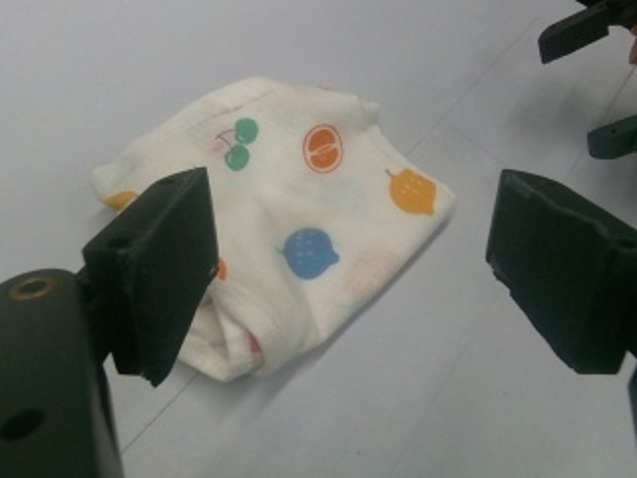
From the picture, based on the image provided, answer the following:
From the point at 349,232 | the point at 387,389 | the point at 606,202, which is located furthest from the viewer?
the point at 606,202

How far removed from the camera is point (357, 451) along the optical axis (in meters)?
0.187

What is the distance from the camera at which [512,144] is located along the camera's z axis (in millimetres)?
298

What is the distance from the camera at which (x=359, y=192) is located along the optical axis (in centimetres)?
24.0

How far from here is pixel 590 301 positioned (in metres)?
0.079

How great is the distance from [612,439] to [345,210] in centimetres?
17.5

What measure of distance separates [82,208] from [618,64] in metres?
0.428

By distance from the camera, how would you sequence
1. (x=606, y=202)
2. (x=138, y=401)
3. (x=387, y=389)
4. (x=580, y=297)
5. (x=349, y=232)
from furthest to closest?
(x=606, y=202) → (x=349, y=232) → (x=387, y=389) → (x=138, y=401) → (x=580, y=297)

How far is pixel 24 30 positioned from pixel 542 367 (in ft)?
1.191

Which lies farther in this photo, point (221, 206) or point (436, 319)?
point (436, 319)

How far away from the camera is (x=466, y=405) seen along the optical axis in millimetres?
205

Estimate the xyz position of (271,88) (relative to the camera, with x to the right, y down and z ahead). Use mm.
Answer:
(-26, -84, 240)

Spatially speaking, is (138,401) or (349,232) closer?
(138,401)

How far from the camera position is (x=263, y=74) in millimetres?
287

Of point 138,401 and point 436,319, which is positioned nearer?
point 138,401

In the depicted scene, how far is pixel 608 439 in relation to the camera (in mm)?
209

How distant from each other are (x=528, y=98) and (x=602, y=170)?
0.075m

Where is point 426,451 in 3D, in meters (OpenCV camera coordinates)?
(0.049, 0.095, 0.192)

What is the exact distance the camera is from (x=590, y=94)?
341 millimetres

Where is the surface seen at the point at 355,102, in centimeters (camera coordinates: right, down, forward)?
(2.2, -8.0, 25.4)

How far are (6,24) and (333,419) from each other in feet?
1.001

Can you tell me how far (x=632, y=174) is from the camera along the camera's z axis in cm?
30.7
